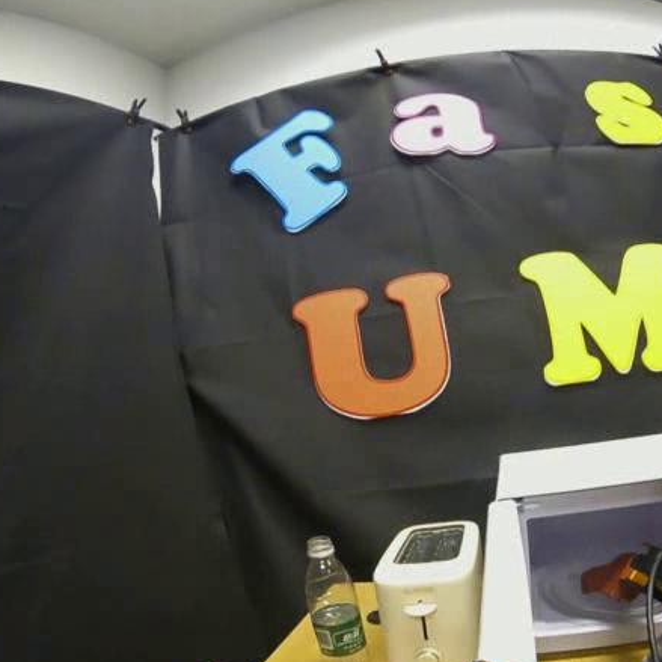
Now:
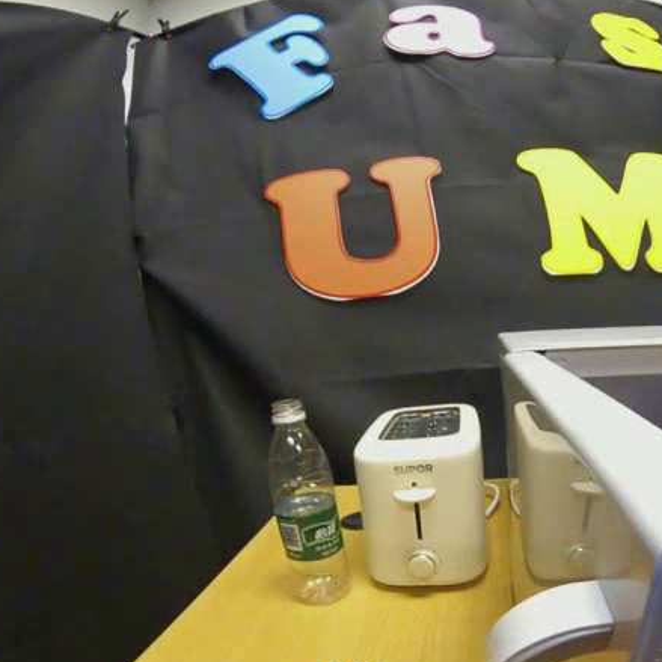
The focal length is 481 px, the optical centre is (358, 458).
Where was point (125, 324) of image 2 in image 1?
[174, 437]
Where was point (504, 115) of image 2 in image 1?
[506, 218]
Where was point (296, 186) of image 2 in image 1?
[320, 306]
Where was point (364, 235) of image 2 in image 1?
[382, 356]
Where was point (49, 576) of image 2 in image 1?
[110, 656]
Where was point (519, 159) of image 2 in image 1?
[522, 267]
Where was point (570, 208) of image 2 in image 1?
[570, 316]
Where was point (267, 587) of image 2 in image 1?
out of view
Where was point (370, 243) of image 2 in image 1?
[388, 363]
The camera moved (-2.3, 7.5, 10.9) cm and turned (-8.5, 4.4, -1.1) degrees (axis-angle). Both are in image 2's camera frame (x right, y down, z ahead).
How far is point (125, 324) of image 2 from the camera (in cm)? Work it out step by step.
In image 1: (174, 437)
Lens distortion: too large to triangulate
Depth by eye ≈ 71.0 cm
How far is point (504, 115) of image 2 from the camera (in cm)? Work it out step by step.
In image 1: (506, 218)
Lens distortion: too large to triangulate
Depth by eye ≈ 62.3 cm
